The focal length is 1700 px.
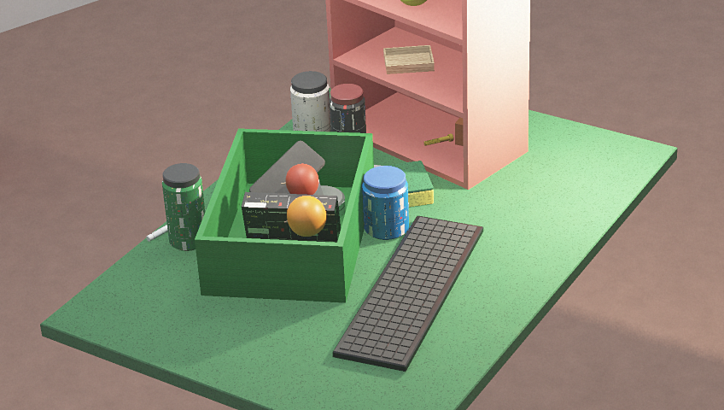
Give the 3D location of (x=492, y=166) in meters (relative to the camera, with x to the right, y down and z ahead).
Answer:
(0.253, -0.074, 3.311)

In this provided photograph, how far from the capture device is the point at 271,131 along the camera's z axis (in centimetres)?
325.5

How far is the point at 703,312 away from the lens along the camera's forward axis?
4.399m

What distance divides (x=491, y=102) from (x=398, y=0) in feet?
0.868

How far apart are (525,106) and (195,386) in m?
0.918

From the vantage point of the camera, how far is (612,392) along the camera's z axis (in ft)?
13.594

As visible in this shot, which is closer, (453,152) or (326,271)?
(326,271)

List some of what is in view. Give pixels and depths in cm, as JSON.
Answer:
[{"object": "jar", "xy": [385, 202], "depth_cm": 309.4}, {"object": "tray", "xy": [408, 59], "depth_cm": 337.6}]

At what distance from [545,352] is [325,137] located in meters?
1.272

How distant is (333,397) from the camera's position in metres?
2.769

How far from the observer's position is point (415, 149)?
133.48 inches

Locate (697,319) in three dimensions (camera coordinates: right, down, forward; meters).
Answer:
(0.862, 0.293, 4.376)

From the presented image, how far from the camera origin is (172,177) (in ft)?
10.074

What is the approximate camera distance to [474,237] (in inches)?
122.62

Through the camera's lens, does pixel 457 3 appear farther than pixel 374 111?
No

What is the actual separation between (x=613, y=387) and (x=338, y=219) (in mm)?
1305

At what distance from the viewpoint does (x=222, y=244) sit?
2.954 metres

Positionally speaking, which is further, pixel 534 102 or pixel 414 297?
pixel 534 102
